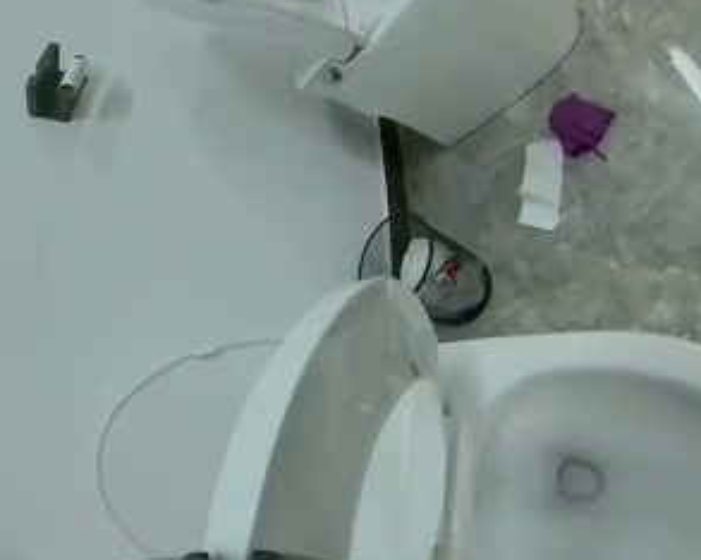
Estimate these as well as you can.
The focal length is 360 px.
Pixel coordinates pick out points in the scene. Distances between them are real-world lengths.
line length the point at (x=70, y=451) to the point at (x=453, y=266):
97.0 cm
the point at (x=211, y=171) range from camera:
90.1 cm
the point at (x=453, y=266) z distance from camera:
96.4 cm
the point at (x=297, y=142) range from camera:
112.6 cm
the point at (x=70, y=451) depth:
47.6 cm
